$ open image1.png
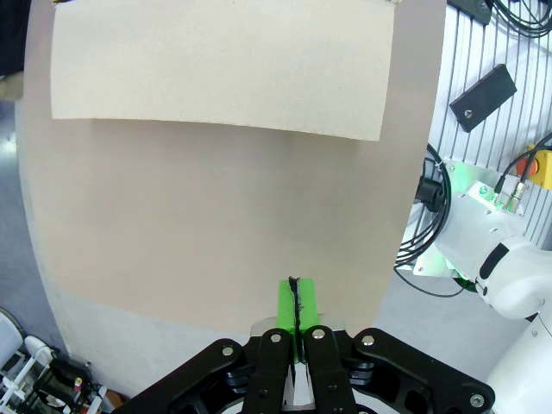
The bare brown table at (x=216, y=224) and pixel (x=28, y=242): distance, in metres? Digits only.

1.857

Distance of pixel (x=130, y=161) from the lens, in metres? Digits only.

0.387

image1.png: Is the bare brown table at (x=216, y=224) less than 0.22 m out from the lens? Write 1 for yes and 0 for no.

0

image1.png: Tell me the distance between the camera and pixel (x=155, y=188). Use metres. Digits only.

0.400

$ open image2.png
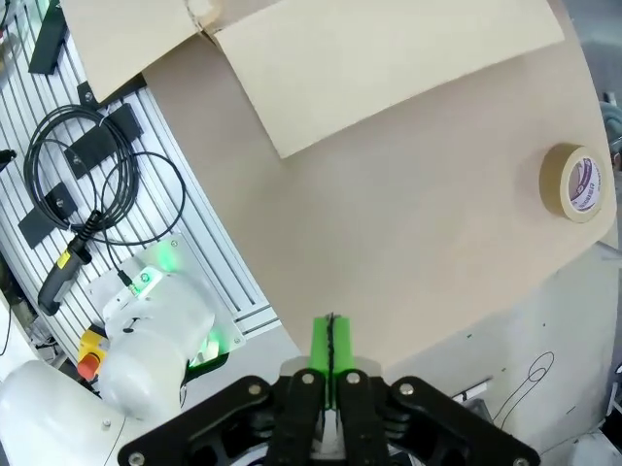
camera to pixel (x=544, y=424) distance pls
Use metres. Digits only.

1.994

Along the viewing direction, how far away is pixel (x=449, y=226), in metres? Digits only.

0.429

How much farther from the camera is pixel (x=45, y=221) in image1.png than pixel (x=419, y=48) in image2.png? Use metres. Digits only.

0.176

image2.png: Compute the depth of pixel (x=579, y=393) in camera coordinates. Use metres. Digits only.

1.956

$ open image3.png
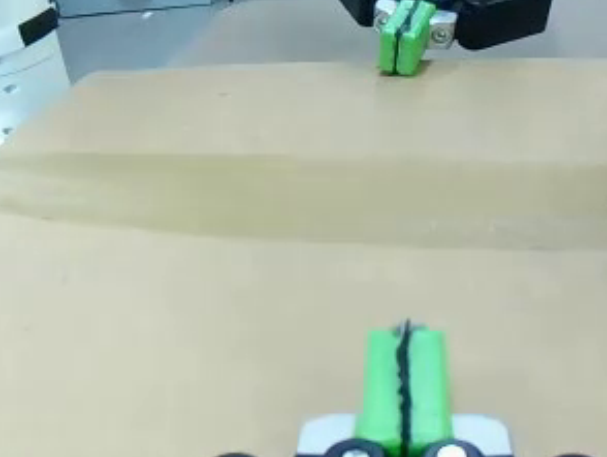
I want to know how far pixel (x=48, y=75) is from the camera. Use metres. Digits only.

0.738

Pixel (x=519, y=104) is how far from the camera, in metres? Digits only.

0.292

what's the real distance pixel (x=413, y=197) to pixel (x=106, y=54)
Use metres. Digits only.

3.385

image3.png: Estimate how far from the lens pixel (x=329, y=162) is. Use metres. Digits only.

0.269

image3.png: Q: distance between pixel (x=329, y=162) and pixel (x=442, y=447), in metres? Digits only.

0.163

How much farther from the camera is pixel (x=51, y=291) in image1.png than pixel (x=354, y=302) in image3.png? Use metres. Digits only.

1.420

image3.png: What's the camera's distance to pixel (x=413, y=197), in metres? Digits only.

0.242

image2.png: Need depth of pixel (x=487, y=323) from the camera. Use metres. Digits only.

1.590

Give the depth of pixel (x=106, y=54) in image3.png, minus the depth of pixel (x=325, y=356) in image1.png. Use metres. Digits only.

3.280

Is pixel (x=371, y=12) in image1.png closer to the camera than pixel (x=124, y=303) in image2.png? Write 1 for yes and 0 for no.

1

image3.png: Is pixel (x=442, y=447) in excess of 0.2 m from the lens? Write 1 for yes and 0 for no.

0

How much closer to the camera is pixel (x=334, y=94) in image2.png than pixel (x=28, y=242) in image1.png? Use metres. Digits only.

1.272

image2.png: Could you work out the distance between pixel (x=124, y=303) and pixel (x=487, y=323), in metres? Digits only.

1.644

